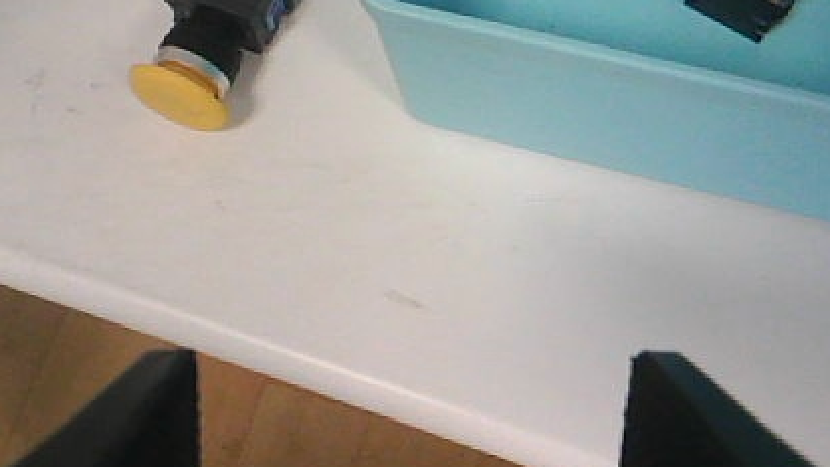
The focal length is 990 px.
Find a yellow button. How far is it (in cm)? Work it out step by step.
Pixel: (170, 89)
Edge pixels: (132, 69), (228, 117)
Size in the image = sqrt((228 - 132)^2 + (117 - 69)^2) = 107 px
True size ≈ 3.7 cm
Distance = focal length * true size / size in the image = 990 * 3.7 / 107 = 34.2 cm
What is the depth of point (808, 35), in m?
0.374
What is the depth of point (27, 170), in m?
0.377
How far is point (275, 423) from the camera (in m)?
1.106
